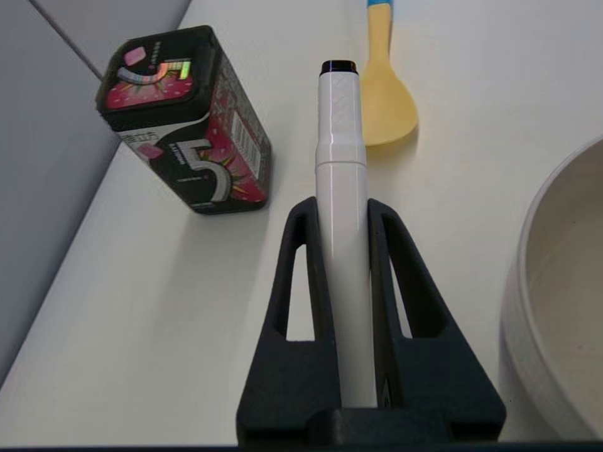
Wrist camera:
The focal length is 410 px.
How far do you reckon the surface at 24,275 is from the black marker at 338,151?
It's about 19.7 centimetres.
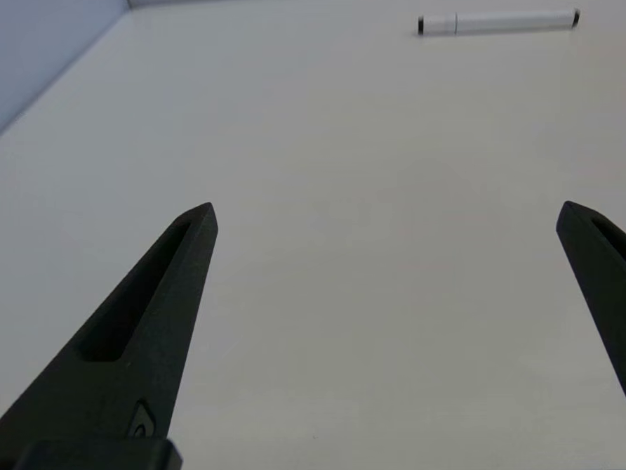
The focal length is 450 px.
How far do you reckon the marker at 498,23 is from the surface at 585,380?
It's about 37.4 centimetres.
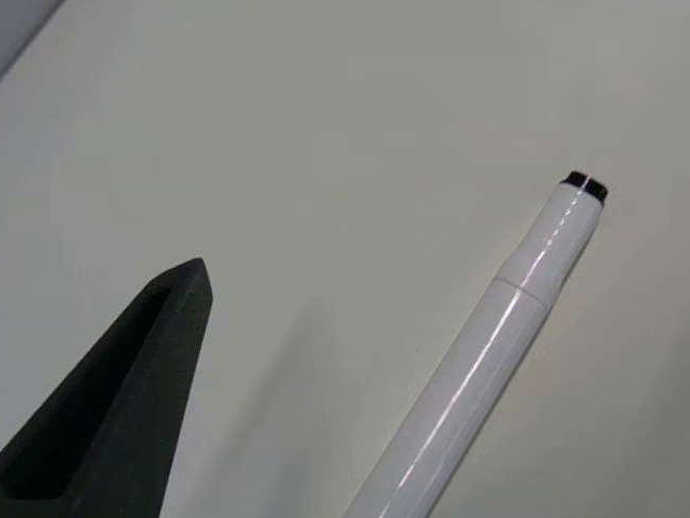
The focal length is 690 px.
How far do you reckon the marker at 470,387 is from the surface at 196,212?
It's about 9.4 centimetres.
